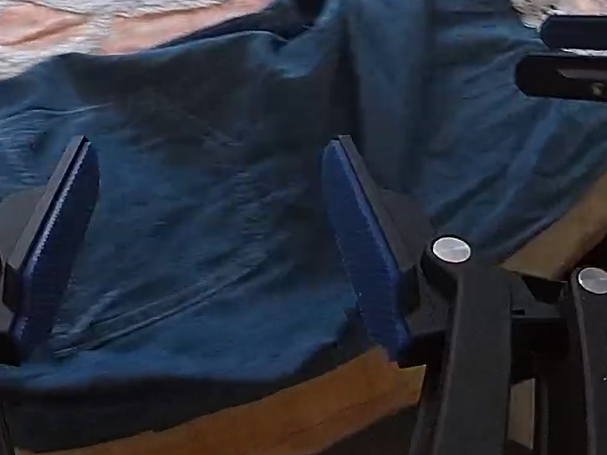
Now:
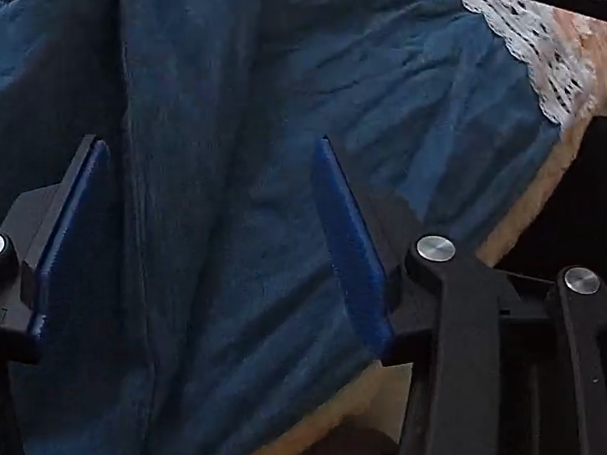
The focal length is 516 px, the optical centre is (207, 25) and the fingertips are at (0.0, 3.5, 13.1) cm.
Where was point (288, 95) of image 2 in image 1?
[446, 99]
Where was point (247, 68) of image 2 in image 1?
[421, 84]
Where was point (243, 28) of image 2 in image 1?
[417, 61]
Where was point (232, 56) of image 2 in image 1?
[412, 76]
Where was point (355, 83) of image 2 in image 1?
[484, 93]
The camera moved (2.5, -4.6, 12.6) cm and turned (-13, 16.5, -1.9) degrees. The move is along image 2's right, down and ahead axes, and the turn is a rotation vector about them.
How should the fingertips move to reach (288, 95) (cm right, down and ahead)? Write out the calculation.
In image 1: (446, 99)
Lens distortion: too large to triangulate
Depth ≈ 18.4 cm
Right of the camera = (x − centre x) × depth ÷ focal length = (288 − 207) × 18.4 ÷ 516 = 2.9 cm
Down from the camera = (y − centre y) × depth ÷ focal length = (95 − 25) × 18.4 ÷ 516 = 2.5 cm
Offset = (right, down, depth) − fingertips = (2.9, 2.5, 18.4) − (0.0, 3.5, 13.1) = (2.9, -1.0, 5.3) cm
Between the fingers? no
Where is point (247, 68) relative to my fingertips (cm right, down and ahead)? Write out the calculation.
In image 1: (421, 84)
Lens distortion: too large to triangulate
Depth ≈ 17.1 cm
Right of the camera = (x − centre x) × depth ÷ focal length = (247 − 207) × 17.1 ÷ 516 = 1.3 cm
Down from the camera = (y − centre y) × depth ÷ focal length = (68 − 25) × 17.1 ÷ 516 = 1.4 cm
Offset = (right, down, depth) − fingertips = (1.3, 1.4, 17.1) − (0.0, 3.5, 13.1) = (1.3, -2.1, 4.0) cm
Between the fingers? no
